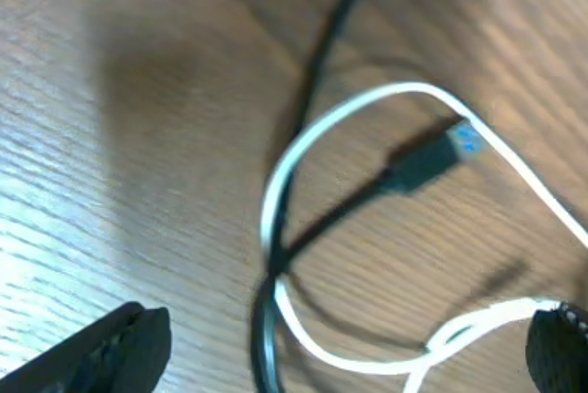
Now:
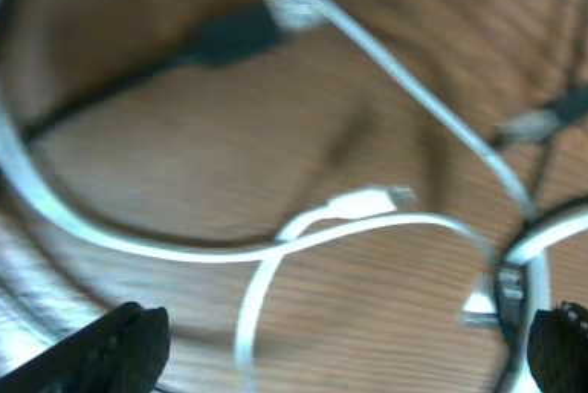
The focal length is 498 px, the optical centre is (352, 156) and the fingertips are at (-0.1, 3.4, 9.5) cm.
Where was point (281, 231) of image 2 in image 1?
[431, 339]
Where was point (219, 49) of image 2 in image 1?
[410, 173]
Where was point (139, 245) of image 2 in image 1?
[333, 355]
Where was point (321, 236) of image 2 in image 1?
[457, 345]
